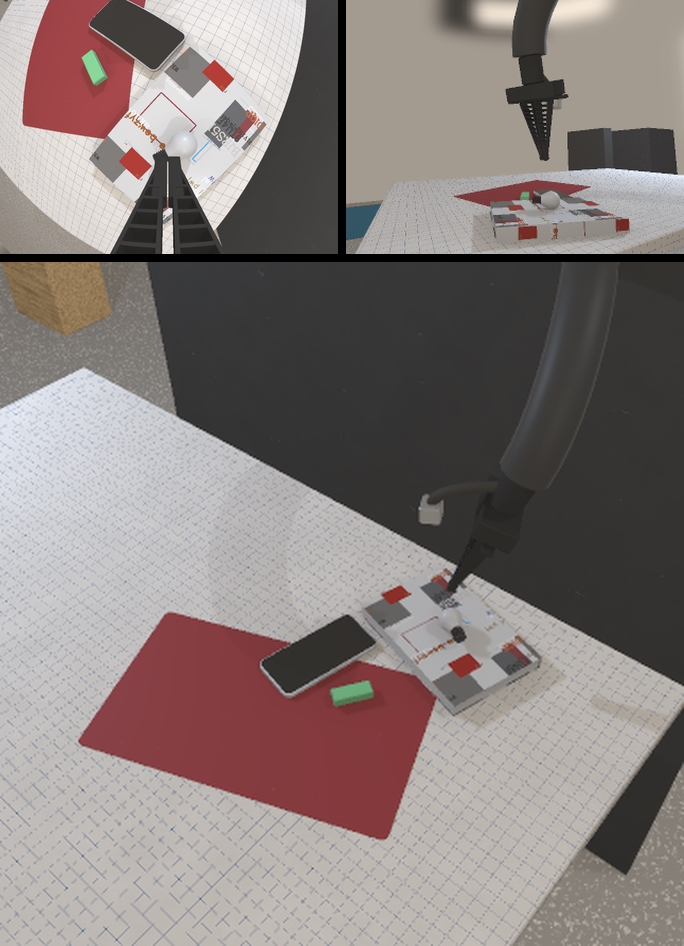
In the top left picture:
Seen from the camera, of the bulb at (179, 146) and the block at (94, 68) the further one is the block.
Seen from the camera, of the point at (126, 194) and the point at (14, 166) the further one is the point at (14, 166).
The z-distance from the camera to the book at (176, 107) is 20 cm.
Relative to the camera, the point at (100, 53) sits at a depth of 22 cm.
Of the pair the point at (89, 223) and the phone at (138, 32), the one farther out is the point at (89, 223).
